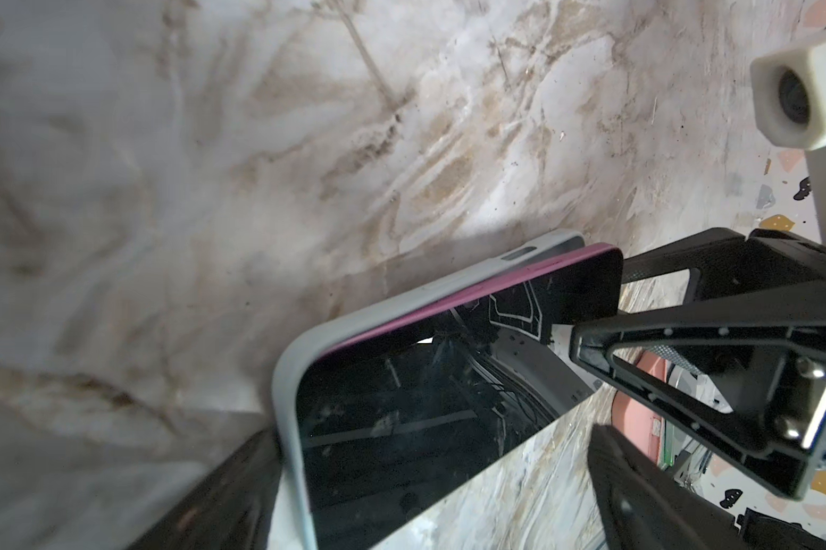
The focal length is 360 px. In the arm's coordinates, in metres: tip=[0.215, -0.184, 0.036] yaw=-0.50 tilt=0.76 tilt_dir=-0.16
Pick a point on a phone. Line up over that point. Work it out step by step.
Phone: at (399, 464)
Going straight down, the gripper lands at: (397, 426)
Error right in the picture ≈ 0.000 m
Error up in the picture ≈ -0.013 m
Picture right, in the arm's axes = (cos(yaw), sin(yaw)) = (cos(-0.50), sin(-0.50)) = (0.878, -0.479)
Picture up, in the arm's axes = (-sin(yaw), cos(yaw)) = (0.479, 0.878)
Move = error right * picture right + error up * picture up = 0.000 * (0.878, -0.479) + (-0.013) * (0.479, 0.878) = (-0.006, -0.011) m
Target = tip + move = (0.215, -0.184) + (-0.006, -0.011) = (0.209, -0.195) m
Distance to move = sqrt((-0.006)^2 + (-0.011)^2) = 0.013 m
Lined up already (within 0.02 m)? 0.013 < 0.02, so yes
